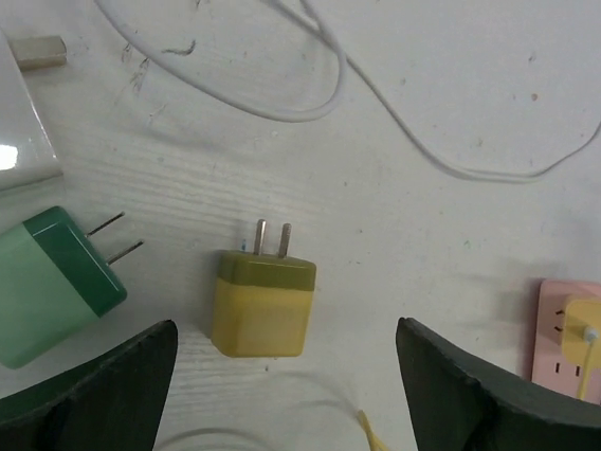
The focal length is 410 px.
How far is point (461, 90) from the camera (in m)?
0.26
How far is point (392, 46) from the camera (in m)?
0.23
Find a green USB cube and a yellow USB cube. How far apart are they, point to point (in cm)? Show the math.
Green USB cube: pixel (39, 283), depth ≈ 13.6 cm
Yellow USB cube: pixel (265, 290), depth ≈ 17.7 cm
Difference across the image ≈ 7.1 cm
Depth difference = 17.7 − 13.6 = 4.1 cm
Distance = √(difference across the image² + depth difference²) = √(7.1² + 4.1²) = 8.2 cm
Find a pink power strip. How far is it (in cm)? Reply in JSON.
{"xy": [553, 373], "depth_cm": 30.5}
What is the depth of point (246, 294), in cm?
17.3
